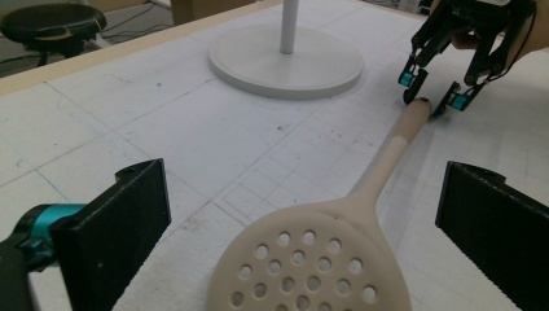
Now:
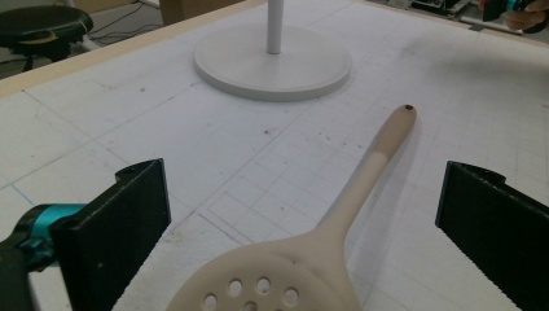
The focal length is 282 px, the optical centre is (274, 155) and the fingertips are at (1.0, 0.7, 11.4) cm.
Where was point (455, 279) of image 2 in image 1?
[463, 274]
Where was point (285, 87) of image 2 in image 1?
[298, 85]
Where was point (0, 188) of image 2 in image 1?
[26, 173]
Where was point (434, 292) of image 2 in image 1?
[443, 285]
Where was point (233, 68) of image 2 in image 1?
[247, 66]
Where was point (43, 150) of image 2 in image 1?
[65, 139]
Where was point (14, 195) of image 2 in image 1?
[39, 179]
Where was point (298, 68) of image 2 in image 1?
[311, 67]
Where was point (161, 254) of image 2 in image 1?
[178, 240]
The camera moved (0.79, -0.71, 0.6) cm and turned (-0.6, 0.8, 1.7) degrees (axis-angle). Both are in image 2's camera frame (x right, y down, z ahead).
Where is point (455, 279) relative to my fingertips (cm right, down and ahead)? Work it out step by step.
Match in image 1: (463, 274)
Lens distortion: small
With the camera's turn undone = (463, 274) rotated by (0.6, -0.8, -1.7) degrees = (460, 264)
Shift in y = 264 - 279 = -15 px
Pixels from centre = 264 - 155 = 109 px
Depth = (focal length · move down - pixels from centre · move ahead) / shift = (282 · (-0.71) - 109 · 0.6) / (-15) = (-200.22 - 65.4) / (-15) = -265.62 / (-15) = 17.7 cm
Right of the camera = (x - centre x) · depth / focal length = (455 - 274) · 17.7 / 282 = 11.4 cm
Down from the camera = (y - centre y) · depth / focal length = (279 - 155) · 17.7 / 282 = 7.8 cm
From the fingertips = (right, down, depth) - fingertips = (11.4, 7.8, 17.7) - (1.0, 0.7, 11.4) = (10.4, 7.1, 6.3) cm
Is that point where the fingertips would close? no
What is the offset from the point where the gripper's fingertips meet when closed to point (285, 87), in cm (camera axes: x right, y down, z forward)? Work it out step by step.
Match in image 1: (298, 85)
Lens distortion: small
With the camera's turn undone = (298, 85) rotated by (0.6, -0.8, -1.7) degrees = (292, 81)
Shift in x = 292 - 285 = 7 px, too small to triangulate
Depth ≈ 31.3 cm
Right of the camera = (x - centre x) · depth / focal length = (285 - 274) · 31.3 / 282 = 1.2 cm
Down from the camera = (y - centre y) · depth / focal length = (87 - 155) · 31.3 / 282 = -7.5 cm
From the fingertips = (right, down, depth) - fingertips = (1.2, -7.5, 31.3) - (1.0, 0.7, 11.4) = (0.2, -8.2, 19.9) cm
Is that point where the fingertips would close? no
